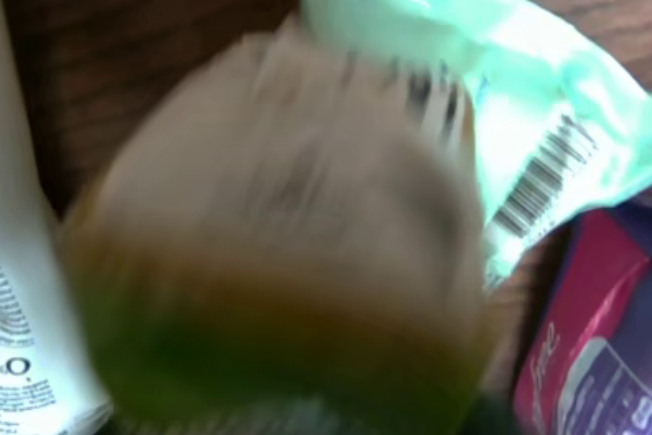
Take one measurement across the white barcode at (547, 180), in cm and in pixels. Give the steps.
Real size ≈ 2.4 cm
Edge pixels: (513, 234), (582, 126)
Size in pixels = √((582 - 513)² + (234 - 126)²) = 128 px
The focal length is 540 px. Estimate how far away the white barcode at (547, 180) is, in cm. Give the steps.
Distance = focal length × real size / size in pixels = 540 × 2.4 / 128 = 10.1 cm
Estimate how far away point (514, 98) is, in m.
0.096
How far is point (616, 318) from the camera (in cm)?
11.4
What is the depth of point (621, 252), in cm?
11.7
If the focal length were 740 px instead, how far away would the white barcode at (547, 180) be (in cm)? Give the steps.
Distance = focal length × real size / size in pixels = 740 × 2.4 / 128 = 13.9 cm
